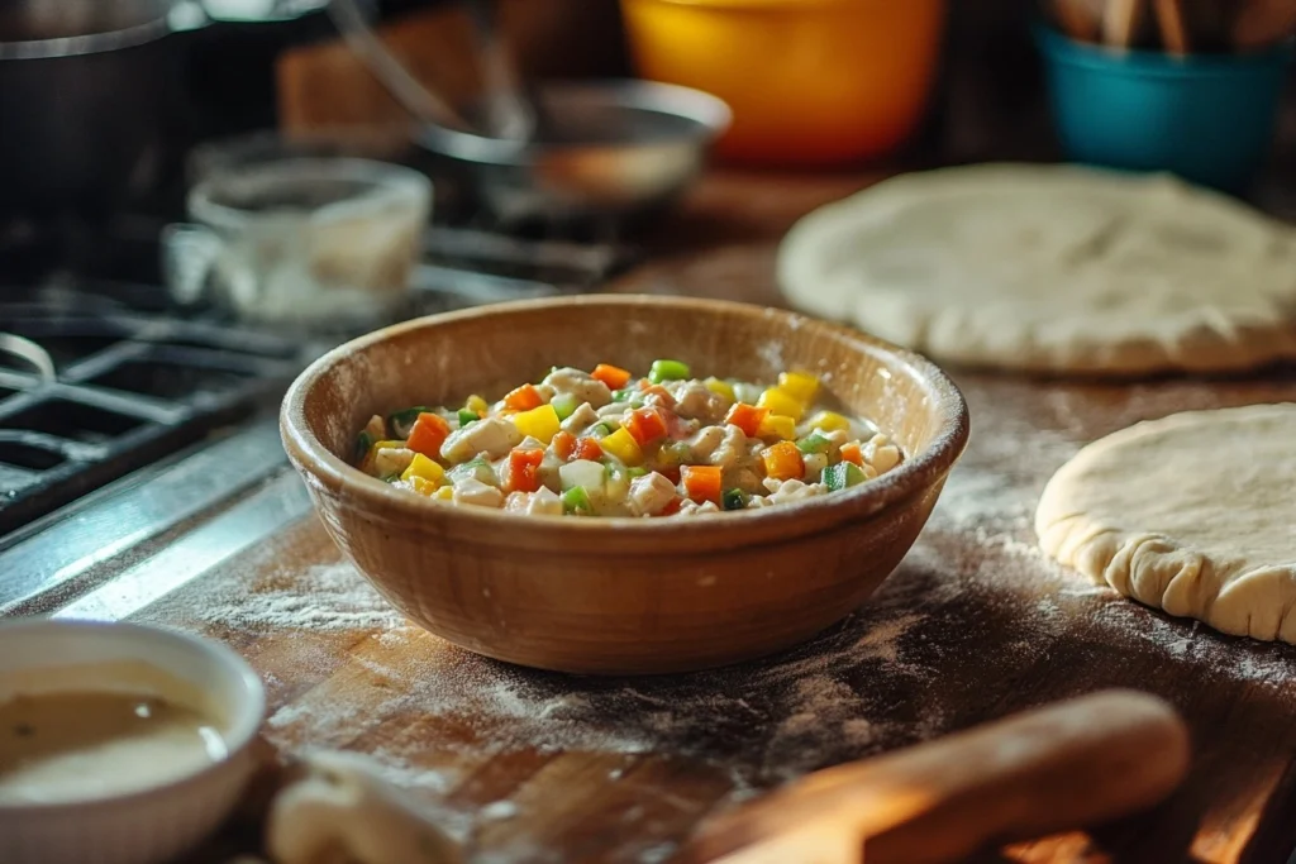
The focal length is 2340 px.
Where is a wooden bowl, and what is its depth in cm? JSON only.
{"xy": [623, 559], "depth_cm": 81.3}
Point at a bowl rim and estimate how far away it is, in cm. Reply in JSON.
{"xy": [638, 528], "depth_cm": 80.9}
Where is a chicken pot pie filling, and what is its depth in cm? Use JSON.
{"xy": [629, 445], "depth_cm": 89.4}
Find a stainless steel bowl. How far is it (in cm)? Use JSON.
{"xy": [592, 151], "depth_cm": 136.5}
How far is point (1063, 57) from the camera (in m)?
1.53
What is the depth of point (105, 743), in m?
0.79
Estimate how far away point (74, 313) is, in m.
1.24
